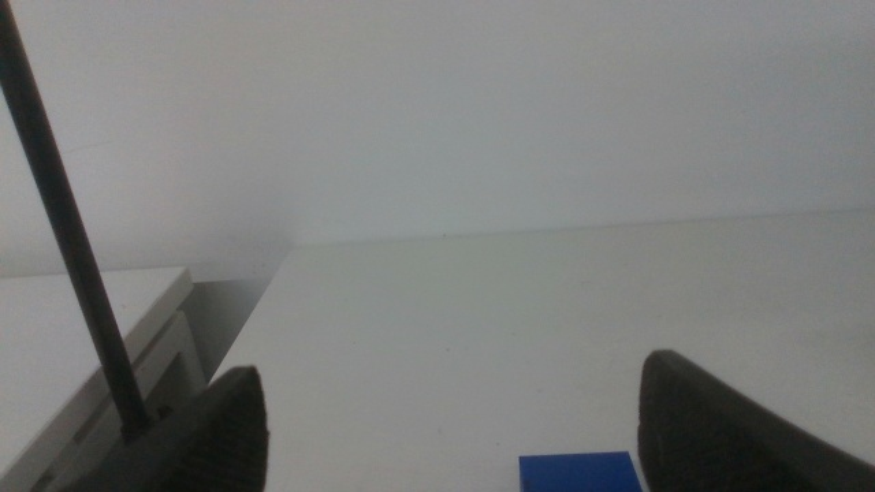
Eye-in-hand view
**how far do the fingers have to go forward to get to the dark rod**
Approx. 10.7 in.

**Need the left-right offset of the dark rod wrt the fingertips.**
9.6 in left.

